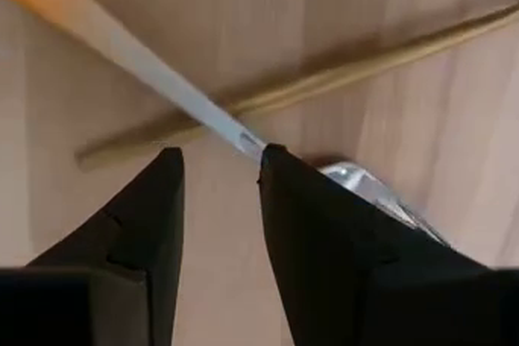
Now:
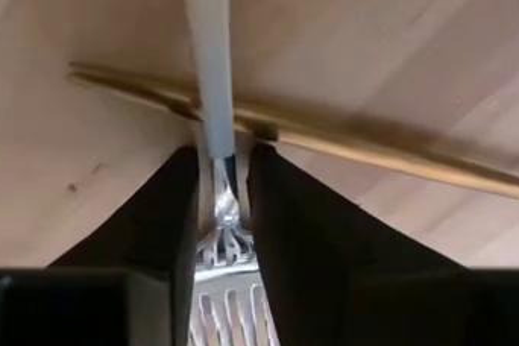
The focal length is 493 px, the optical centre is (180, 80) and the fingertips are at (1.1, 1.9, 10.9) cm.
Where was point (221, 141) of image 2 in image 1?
[227, 128]
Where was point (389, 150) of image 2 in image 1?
[351, 66]
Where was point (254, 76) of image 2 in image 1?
[214, 80]
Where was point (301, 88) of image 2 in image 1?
[252, 68]
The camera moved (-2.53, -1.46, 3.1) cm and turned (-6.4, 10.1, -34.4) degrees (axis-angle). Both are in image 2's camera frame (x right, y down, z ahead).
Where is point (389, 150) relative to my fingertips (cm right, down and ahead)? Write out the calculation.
Same point in image 1: (351, 66)
Lens distortion: small
With the camera's turn undone = (351, 66) rotated by (6.4, -10.1, 34.4) degrees = (258, 86)
Shift in x = 258 - 389 = -131 px
Pixels from centre = 258 - 180 = 78 px
Depth = (focal length · move right - pixels from centre · move ahead) / shift = (493 · (-2.53) - 78 · 3.1) / (-131) = (-1247.29 - 241.8) / (-131) = -1489.09 / (-131) = 11.4 cm
Right of the camera = (x - centre x) · depth / focal length = (389 - 180) · 11.4 / 493 = 4.8 cm
Down from the camera = (y - centre y) · depth / focal length = (150 - 80) · 11.4 / 493 = 1.6 cm
From the fingertips = (right, down, depth) - fingertips = (4.8, 1.6, 11.4) - (1.1, 1.9, 10.9) = (3.7, -0.3, 0.5) cm
Would closing now pinch that exact spot? maybe
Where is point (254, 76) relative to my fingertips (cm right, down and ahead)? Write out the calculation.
Same point in image 1: (214, 80)
Lens distortion: small
With the camera's turn undone = (214, 80) rotated by (6.4, -10.1, 34.4) degrees = (142, 22)
Shift in x = 142 - 254 = -112 px
Pixels from centre = 142 - 180 = -38 px
Depth = (focal length · move right - pixels from centre · move ahead) / shift = (493 · (-2.53) - (-38) · 3.1) / (-112) = (-1247.29 - (-117.8)) / (-112) = -1129.49 / (-112) = 10.1 cm
Right of the camera = (x - centre x) · depth / focal length = (254 - 180) · 10.1 / 493 = 1.5 cm
Down from the camera = (y - centre y) · depth / focal length = (76 - 80) · 10.1 / 493 = -0.1 cm
From the fingertips = (right, down, depth) - fingertips = (1.5, -0.1, 10.1) - (1.1, 1.9, 10.9) = (0.4, -2.0, -0.8) cm
Would closing now pinch that exact spot? no
